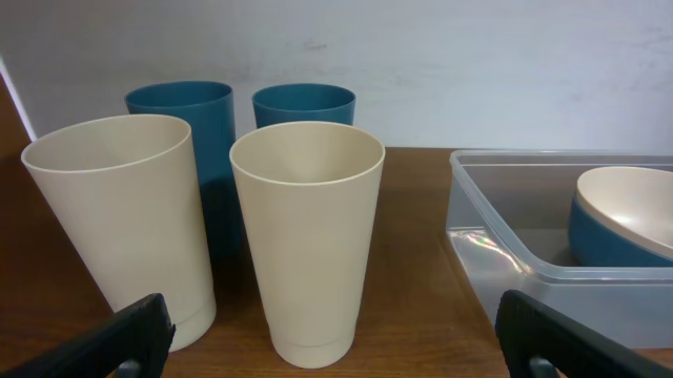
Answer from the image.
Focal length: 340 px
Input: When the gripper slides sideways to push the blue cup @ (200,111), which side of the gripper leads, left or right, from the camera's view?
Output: Left
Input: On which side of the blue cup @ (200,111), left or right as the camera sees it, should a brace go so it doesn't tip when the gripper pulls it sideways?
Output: Right
